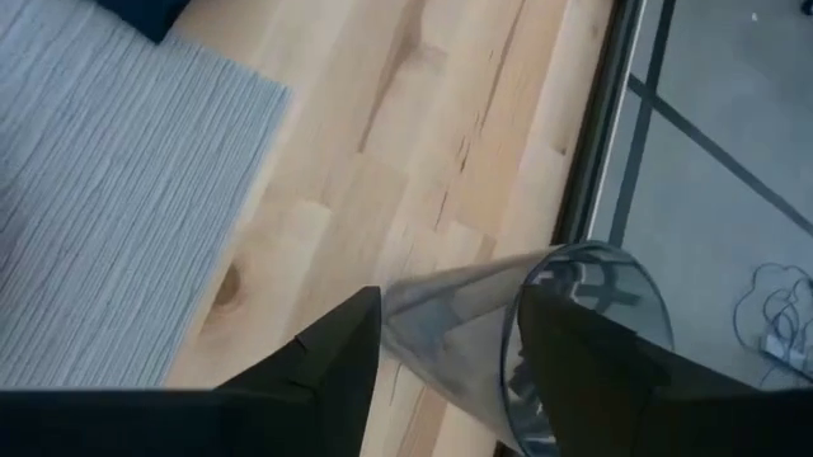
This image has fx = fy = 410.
- jaw alignment to the grey woven fabric placemat near 140,121: Left by 16.7 centimeters, up by 3.2 centimeters
